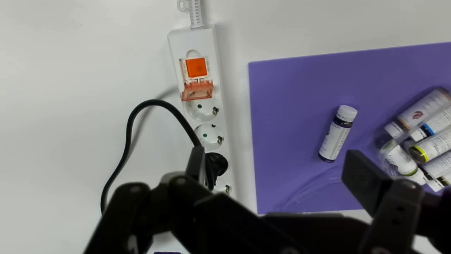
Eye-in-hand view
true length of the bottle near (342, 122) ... 83 mm
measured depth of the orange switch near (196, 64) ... 290 mm
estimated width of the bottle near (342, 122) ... 24 mm
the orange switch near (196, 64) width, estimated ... 22 mm
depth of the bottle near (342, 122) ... 337 mm
